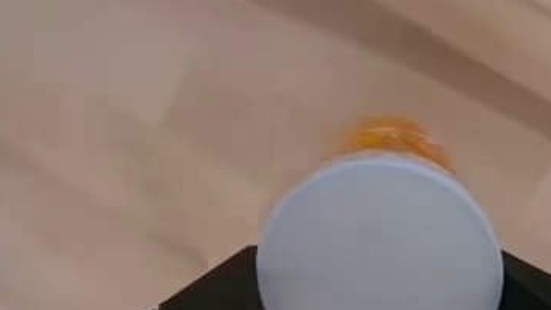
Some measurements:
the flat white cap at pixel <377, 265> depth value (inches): 3.5
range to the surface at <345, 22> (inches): 8.0
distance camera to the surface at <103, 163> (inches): 9.8
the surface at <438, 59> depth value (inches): 7.7
